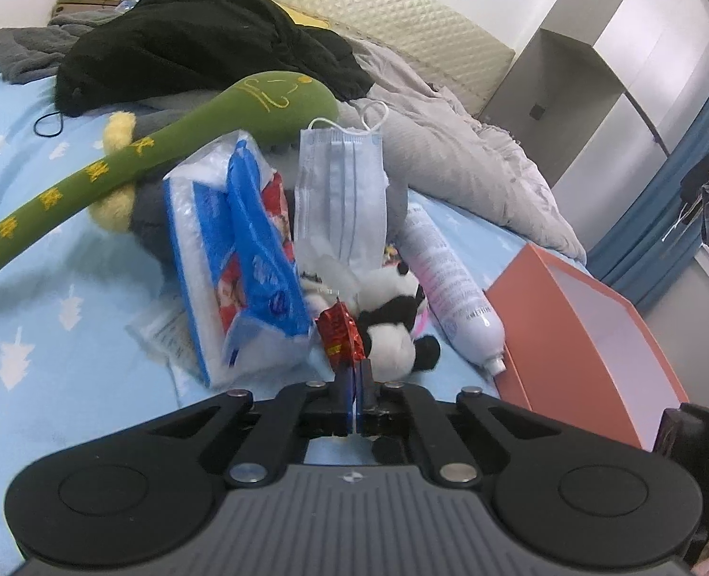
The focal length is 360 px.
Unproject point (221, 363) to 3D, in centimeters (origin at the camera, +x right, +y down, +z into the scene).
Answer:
(-8.2, 4.7, 20.7)

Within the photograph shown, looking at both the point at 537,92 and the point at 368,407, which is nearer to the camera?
the point at 368,407

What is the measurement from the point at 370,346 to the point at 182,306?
14.3 centimetres

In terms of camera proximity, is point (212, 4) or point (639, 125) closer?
point (212, 4)

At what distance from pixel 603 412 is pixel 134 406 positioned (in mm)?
349

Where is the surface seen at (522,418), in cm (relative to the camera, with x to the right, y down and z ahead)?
(4.4, 3.4, 8.2)

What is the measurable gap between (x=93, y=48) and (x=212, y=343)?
0.466 m

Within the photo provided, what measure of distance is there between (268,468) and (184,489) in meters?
0.017

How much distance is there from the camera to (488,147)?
0.905 meters

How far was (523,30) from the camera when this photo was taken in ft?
4.790

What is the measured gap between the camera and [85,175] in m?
0.176

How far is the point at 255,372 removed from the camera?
0.226 metres

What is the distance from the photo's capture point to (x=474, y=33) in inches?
57.21

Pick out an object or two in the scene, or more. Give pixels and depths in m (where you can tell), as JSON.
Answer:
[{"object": "blue-white tissue pack", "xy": [232, 266], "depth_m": 0.211}, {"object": "shiny red foil packet", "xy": [340, 335]}, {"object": "long green plush", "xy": [132, 152], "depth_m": 0.196}]

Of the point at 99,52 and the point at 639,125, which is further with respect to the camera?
the point at 639,125

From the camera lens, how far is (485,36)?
4.803 ft

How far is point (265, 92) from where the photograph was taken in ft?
0.819

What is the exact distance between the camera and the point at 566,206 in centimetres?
181.1
